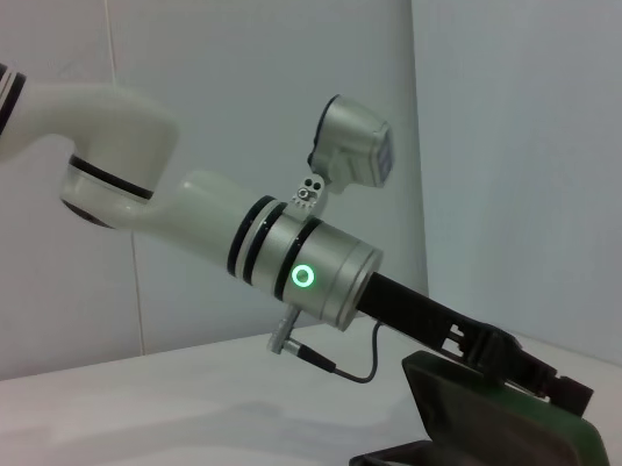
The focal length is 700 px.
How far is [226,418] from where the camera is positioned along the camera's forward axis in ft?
1.936

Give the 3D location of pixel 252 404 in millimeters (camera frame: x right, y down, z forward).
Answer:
(-51, 150, 617)

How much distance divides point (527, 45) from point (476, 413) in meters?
0.427

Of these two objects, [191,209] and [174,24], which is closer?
[191,209]

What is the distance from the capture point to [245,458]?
516 millimetres

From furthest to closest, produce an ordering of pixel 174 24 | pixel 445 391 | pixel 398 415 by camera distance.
pixel 174 24 → pixel 398 415 → pixel 445 391

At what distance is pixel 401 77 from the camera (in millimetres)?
924

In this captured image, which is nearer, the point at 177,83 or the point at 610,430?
the point at 610,430

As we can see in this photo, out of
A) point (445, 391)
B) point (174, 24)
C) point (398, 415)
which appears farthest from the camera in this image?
point (174, 24)

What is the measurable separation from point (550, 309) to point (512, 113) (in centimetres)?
20.5

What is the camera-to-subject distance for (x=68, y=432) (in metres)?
0.579

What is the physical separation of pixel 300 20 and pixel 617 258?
1.511ft

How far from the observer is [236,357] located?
0.759m

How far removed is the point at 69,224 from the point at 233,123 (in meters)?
0.218

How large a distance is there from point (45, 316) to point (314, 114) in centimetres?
38.9

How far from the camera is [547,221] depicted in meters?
0.694

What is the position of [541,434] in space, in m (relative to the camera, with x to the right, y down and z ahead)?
(0.115, 0.101, 0.353)

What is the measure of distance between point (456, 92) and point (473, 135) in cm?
5.9

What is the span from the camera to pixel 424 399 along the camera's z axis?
1.455ft

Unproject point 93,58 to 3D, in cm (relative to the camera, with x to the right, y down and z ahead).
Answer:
(-23.2, -18.6, 76.0)

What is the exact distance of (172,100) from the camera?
802mm

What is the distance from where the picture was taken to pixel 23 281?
0.750m
